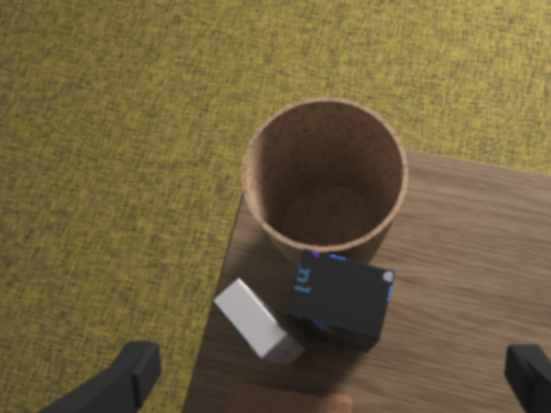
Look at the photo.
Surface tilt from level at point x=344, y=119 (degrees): 88 degrees
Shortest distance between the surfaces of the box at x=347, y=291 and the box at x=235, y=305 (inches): 0.2 inches
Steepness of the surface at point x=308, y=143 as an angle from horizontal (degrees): 87 degrees
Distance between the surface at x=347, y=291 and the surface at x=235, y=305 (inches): 2.0 inches
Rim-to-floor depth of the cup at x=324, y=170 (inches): 4.4 inches
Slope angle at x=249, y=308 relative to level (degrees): 0 degrees
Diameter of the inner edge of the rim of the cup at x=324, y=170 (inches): 3.2 inches
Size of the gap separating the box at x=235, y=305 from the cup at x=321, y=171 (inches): 1.1 inches
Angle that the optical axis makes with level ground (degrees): 70 degrees
